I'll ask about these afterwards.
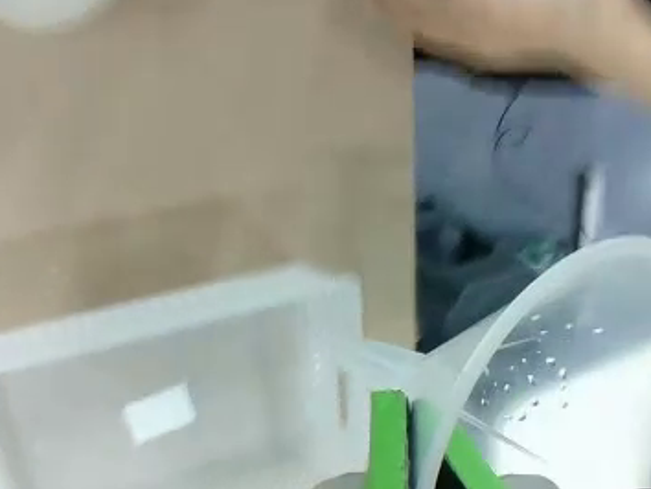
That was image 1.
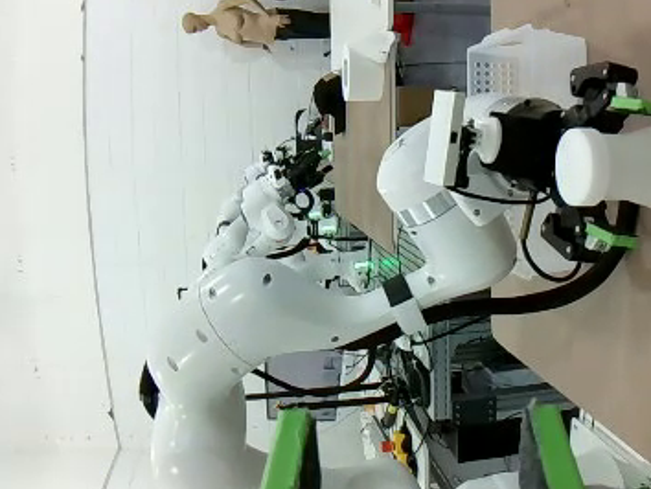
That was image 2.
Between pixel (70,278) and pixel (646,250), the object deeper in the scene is pixel (70,278).
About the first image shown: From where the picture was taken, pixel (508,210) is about 1.8 m away.
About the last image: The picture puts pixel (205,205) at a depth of 4.4 m.
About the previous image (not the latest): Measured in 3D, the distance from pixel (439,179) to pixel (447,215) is 0.1 m.
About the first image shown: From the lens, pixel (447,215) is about 1.7 m away.
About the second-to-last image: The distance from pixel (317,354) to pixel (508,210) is 1.4 m.
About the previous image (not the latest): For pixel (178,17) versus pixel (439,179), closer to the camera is pixel (178,17).
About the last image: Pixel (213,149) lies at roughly 4.4 m from the camera.
